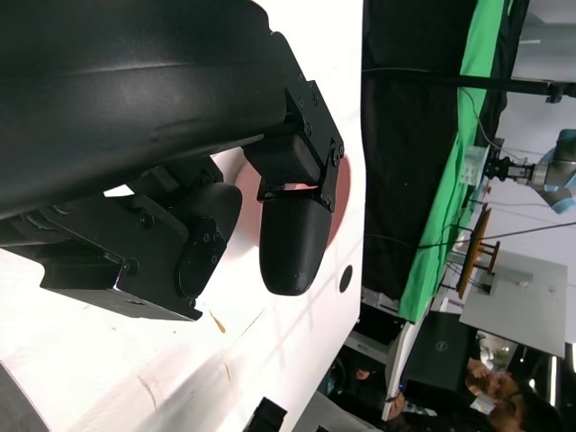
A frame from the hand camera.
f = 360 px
<question>What is the depth value of pixel (296,405)? (Unit: cm)</question>
<answer>68</answer>
<question>So how far away from us is pixel (445,347) in this picture? (Unit: cm)</question>
<answer>144</answer>
<question>What's the distance from my viewpoint to pixel (208,17)? (Unit: cm)</question>
<answer>7</answer>
